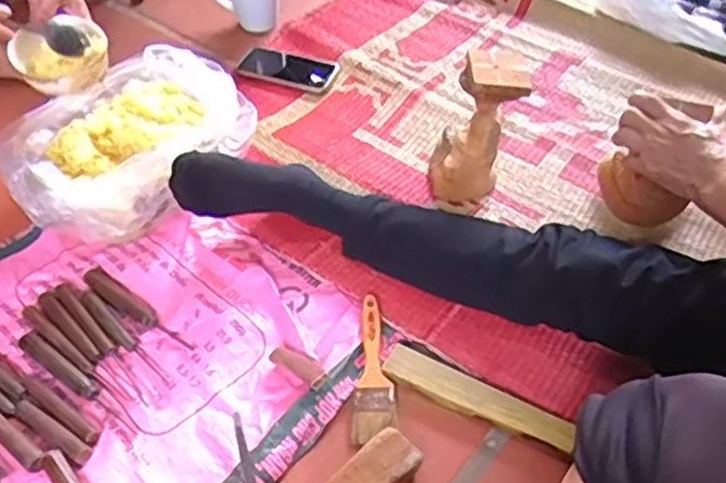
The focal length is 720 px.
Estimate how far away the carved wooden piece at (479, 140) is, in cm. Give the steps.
Edges: (506, 51), (451, 208)
Actual span ≈ 21.5 cm
Apparent span = √((506 - 451)² + (208 - 51)²) = 166 px
Depth = focal length × actual span / apparent span = 720 × 21.5 / 166 = 93.3 cm
